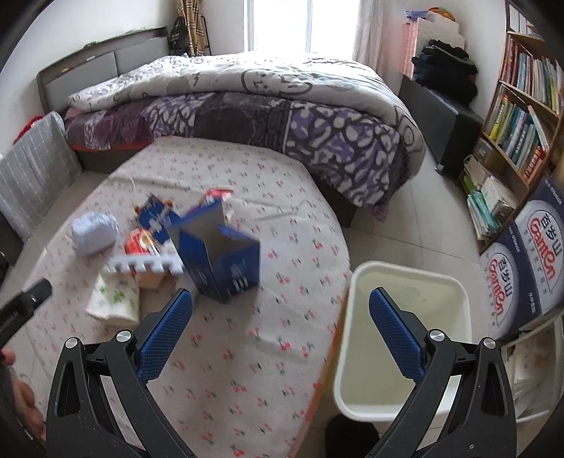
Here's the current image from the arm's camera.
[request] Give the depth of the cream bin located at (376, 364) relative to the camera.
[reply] The range from the camera to the cream bin located at (376, 364) is 365 mm.
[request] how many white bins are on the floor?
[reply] just one
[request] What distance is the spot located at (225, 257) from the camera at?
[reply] The spot located at (225, 257) appears at a camera distance of 189 mm.
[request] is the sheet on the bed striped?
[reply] no, it's floral
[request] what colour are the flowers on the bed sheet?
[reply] They're mostly purple.
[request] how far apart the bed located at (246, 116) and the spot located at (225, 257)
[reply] distance from the bed located at (246, 116) to the spot located at (225, 257) is roughly 426 mm
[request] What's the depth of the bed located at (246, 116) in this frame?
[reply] The bed located at (246, 116) lies at roughly 483 mm from the camera.
